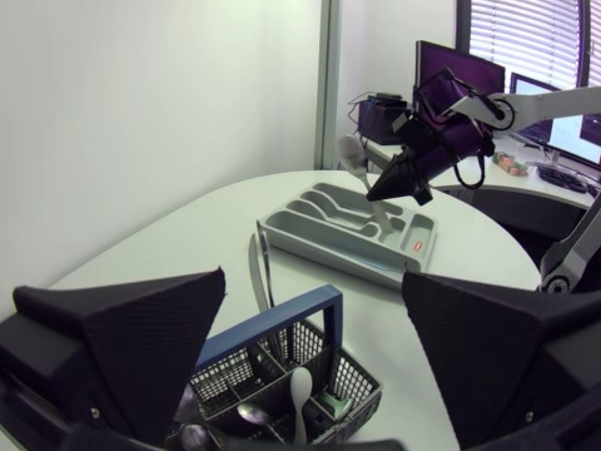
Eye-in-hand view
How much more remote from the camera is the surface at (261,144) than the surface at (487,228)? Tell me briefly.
It's 0.381m farther away.
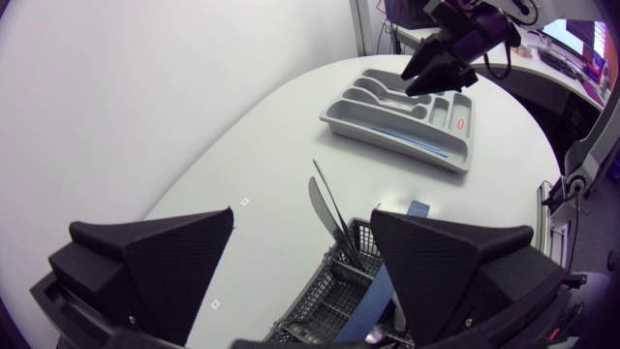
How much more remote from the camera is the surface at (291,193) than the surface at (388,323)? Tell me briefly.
It's 0.243m farther away.
